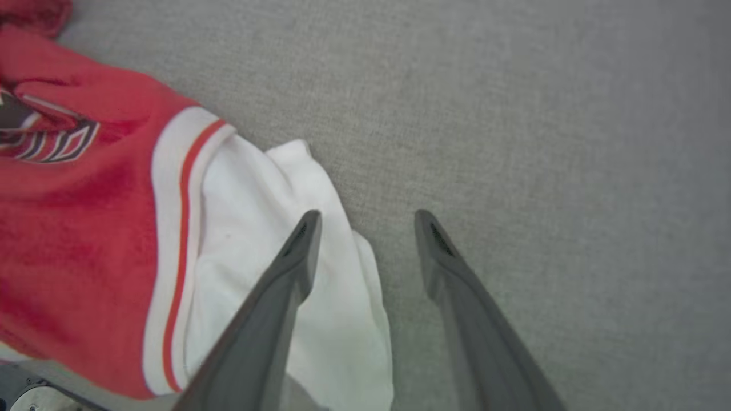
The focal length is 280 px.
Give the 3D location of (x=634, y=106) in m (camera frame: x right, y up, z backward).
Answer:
(0.150, 0.053, -0.147)

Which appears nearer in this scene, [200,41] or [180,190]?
[180,190]

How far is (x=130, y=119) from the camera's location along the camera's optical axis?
0.395 ft

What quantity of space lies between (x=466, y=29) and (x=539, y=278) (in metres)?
0.140

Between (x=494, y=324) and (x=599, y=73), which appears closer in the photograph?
(x=494, y=324)

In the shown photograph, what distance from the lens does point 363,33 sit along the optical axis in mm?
149

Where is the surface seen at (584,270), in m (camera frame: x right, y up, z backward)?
(0.115, -0.036, -0.141)

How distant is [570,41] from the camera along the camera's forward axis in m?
0.154

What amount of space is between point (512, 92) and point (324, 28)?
107 mm

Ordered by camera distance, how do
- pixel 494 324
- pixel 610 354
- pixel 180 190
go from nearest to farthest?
pixel 494 324 < pixel 180 190 < pixel 610 354

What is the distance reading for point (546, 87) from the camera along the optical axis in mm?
150

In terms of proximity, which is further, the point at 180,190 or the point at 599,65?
the point at 599,65

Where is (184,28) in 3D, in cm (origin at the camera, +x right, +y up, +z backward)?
(-9.7, 9.4, -14.5)

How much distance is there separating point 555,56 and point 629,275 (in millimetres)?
128

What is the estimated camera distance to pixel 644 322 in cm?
14.2

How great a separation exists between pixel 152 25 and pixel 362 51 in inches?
4.55

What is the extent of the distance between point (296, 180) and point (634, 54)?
0.210 metres

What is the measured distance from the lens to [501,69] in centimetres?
15.0

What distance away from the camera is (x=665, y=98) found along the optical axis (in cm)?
15.1

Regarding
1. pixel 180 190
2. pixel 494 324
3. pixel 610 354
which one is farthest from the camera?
pixel 610 354

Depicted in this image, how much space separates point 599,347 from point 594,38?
0.575 feet

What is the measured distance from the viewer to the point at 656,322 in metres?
0.142

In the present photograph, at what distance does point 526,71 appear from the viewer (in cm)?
15.0
